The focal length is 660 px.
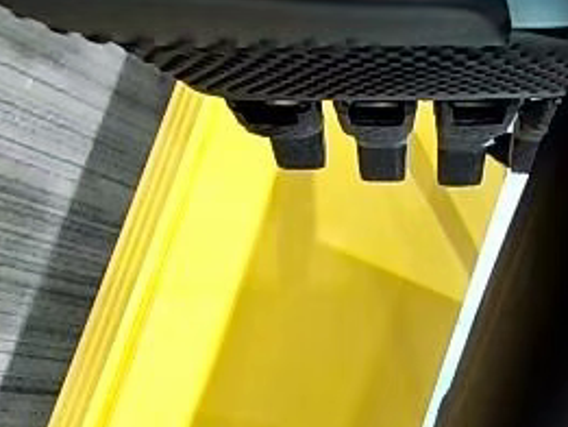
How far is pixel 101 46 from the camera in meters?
0.691

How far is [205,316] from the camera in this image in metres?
0.580

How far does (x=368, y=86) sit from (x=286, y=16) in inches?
1.84

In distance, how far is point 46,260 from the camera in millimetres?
707

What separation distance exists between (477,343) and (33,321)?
697 mm

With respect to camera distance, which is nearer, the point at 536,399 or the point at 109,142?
the point at 536,399

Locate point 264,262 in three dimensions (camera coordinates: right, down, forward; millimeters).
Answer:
(-15, 46, 606)

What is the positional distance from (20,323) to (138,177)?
0.178 meters

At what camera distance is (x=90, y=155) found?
710 millimetres

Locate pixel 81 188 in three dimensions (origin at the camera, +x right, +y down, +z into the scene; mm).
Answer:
(-192, -22, 712)

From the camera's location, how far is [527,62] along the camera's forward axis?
88mm

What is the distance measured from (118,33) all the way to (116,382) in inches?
19.94

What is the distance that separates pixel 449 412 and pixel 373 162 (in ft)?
0.464

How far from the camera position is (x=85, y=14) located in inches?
2.78

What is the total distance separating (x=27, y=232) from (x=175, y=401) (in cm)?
23.0

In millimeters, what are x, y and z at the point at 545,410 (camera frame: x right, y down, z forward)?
(25, 19, 59)

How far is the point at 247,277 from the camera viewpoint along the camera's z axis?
0.596 metres

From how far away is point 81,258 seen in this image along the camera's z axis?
0.727 metres

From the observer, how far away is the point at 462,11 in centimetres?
5.9
